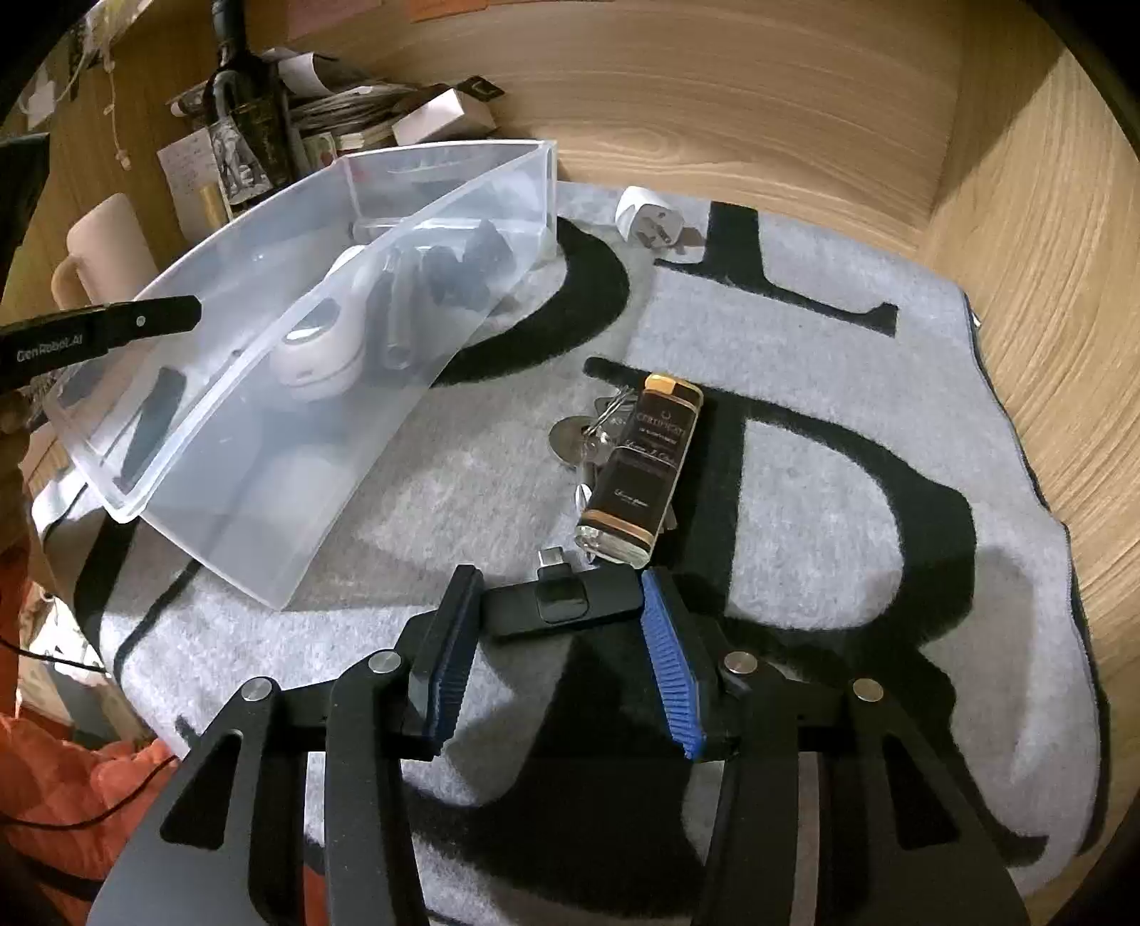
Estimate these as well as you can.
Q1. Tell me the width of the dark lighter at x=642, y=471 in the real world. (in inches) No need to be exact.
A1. 1 in

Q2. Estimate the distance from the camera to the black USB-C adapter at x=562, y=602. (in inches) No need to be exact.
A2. Maybe 5 in.

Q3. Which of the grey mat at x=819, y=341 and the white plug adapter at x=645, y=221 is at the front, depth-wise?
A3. The grey mat, by the look of it.

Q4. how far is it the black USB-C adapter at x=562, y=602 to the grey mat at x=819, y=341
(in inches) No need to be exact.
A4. Estimated: 8 in.

